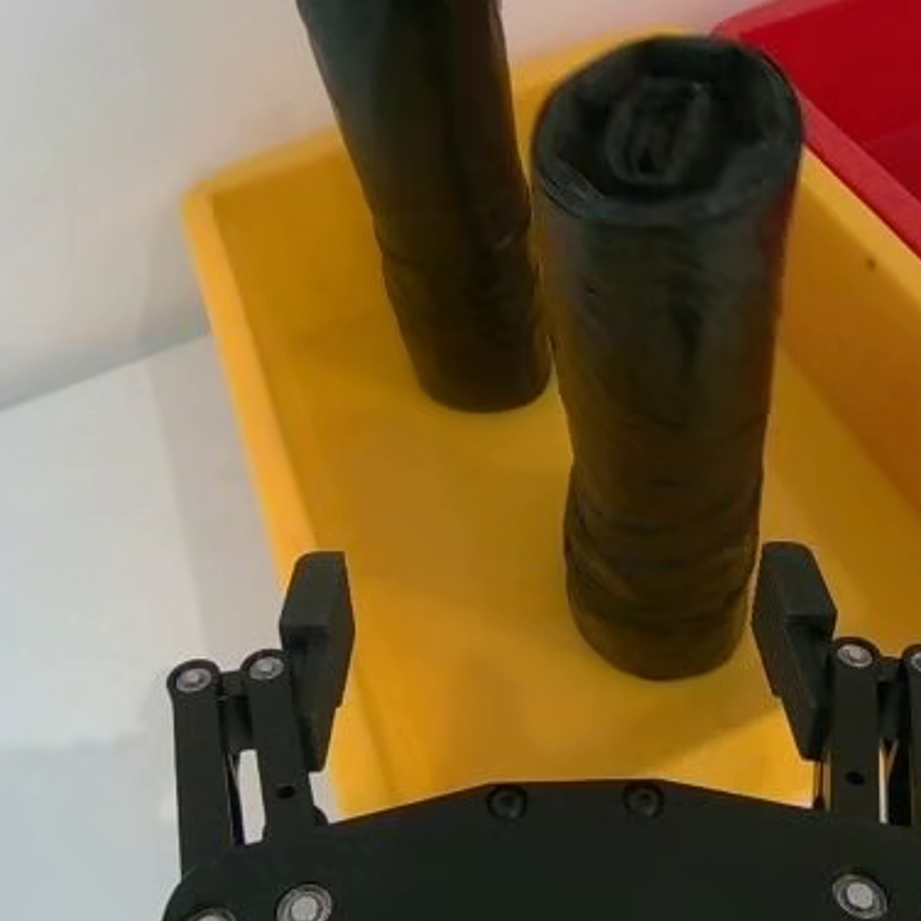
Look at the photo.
How wide is the garbage bag @ x=665, y=148, so I know how far to open the claw, in m? Number only.
0.039
